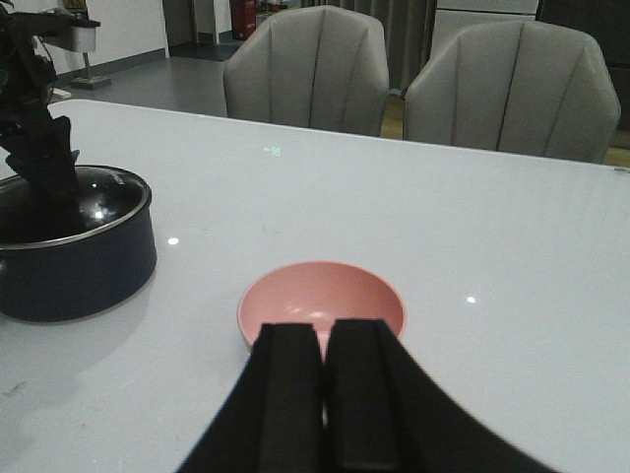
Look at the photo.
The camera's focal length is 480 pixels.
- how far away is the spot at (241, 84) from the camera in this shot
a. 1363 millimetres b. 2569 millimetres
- a.
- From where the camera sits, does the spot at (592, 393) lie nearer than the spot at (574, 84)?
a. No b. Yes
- b.
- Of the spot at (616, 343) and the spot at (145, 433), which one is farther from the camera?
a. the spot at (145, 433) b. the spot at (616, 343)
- b.
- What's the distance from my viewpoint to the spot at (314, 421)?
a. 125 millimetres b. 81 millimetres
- b.
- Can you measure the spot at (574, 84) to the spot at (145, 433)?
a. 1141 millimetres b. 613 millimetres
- a.
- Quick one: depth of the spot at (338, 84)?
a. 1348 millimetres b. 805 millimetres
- a.
